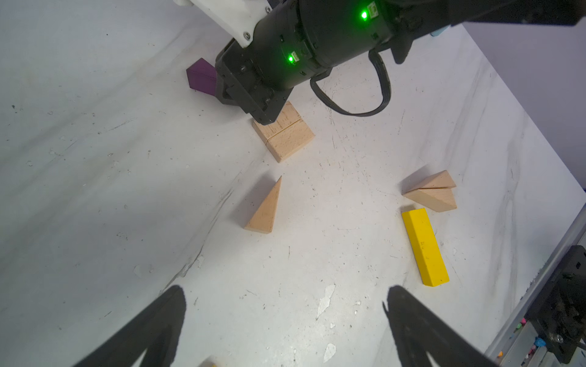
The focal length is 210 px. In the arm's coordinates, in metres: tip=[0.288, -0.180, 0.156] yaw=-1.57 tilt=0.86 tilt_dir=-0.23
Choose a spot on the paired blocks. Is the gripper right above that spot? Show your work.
Paired blocks: at (283, 133)
Where the gripper would land: (256, 279)
Gap right in the image ≈ 0.024 m
Gap up in the image ≈ 0.156 m
Image right, in the arm's axes = (cos(yaw), sin(yaw)) = (cos(-1.57), sin(-1.57)) = (0.001, -1.000)
Image up, in the arm's axes = (-sin(yaw), cos(yaw)) = (1.000, 0.001)
Move = gap right * image right + gap up * image up = 0.024 * (0.001, -1.000) + 0.156 * (1.000, 0.001) = (0.156, -0.024) m
New position = tip + move = (0.288, -0.180) + (0.156, -0.024) = (0.444, -0.204) m
Distance to move = sqrt(0.156^2 + (-0.024)^2) = 0.158 m
Lined up (within 0.02 m)? 0.158 >= 0.02, so no
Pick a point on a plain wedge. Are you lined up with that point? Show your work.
Plain wedge: at (264, 209)
Where the gripper would land: (256, 279)
Gap right in the image ≈ 0.001 m
Gap up in the image ≈ 0.062 m
Image right, in the arm's axes = (cos(yaw), sin(yaw)) = (cos(-1.57), sin(-1.57)) = (0.001, -1.000)
Image up, in the arm's axes = (-sin(yaw), cos(yaw)) = (1.000, 0.001)
Move = gap right * image right + gap up * image up = 0.001 * (0.001, -1.000) + 0.062 * (1.000, 0.001) = (0.062, -0.001) m
New position = tip + move = (0.288, -0.180) + (0.062, -0.001) = (0.350, -0.181) m
Distance to move = sqrt(0.062^2 + (-0.001)^2) = 0.062 m
Lined up (within 0.02 m)? 0.062 >= 0.02, so no
